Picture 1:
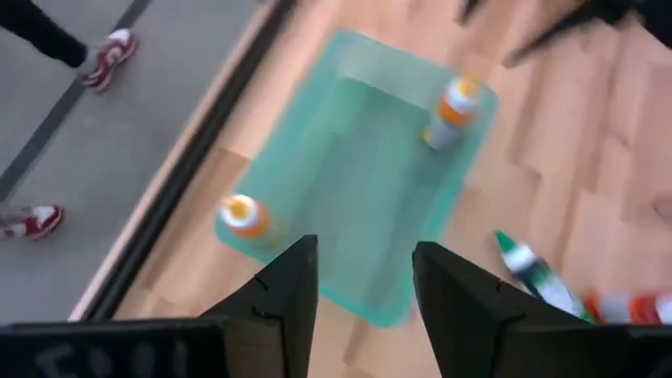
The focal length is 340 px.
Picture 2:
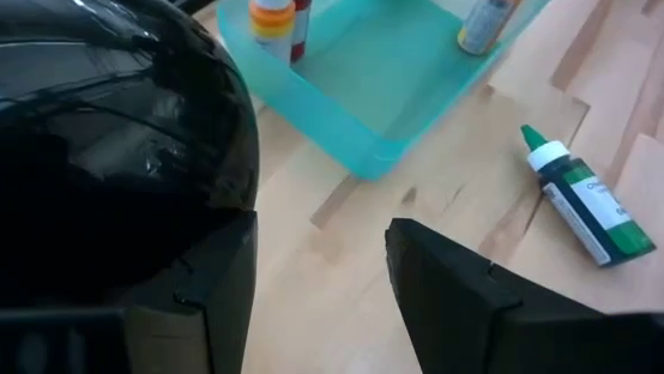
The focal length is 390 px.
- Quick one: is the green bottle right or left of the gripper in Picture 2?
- Right.
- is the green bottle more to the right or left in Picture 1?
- Right.
